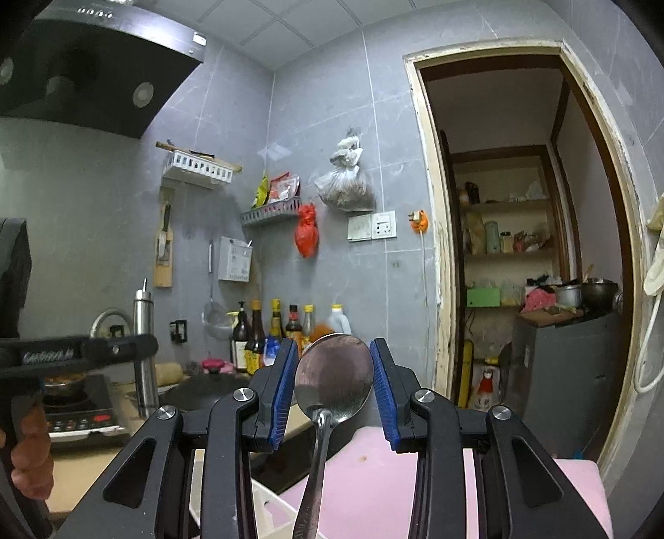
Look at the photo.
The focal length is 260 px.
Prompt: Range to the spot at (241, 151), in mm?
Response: Close to 1078 millimetres.

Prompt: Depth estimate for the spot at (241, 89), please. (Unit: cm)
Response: Maybe 105.6 centimetres.

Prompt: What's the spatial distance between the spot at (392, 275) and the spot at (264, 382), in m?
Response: Roughly 0.758 metres in a straight line.

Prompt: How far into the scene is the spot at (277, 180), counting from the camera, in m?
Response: Its depth is about 1.073 metres.

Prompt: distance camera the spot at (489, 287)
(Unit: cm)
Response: The spot at (489, 287) sits about 161.9 centimetres away.

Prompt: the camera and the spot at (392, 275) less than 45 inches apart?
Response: yes

